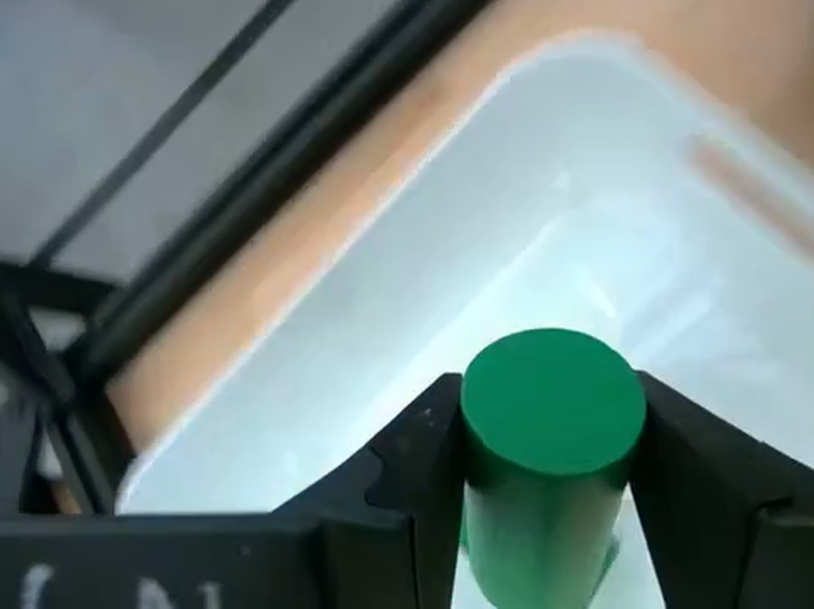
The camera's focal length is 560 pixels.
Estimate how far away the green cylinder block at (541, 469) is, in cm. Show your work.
Physical span ~ 2.4 cm
Edges: (468, 469), (627, 469)
Span in pixels = 627 - 468 = 159 px
Depth = focal length * physical span / span in pixels = 560 * 2.4 / 159 = 8.5 cm
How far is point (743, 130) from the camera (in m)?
0.198
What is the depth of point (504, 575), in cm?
9.9
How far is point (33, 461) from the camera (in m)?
0.270
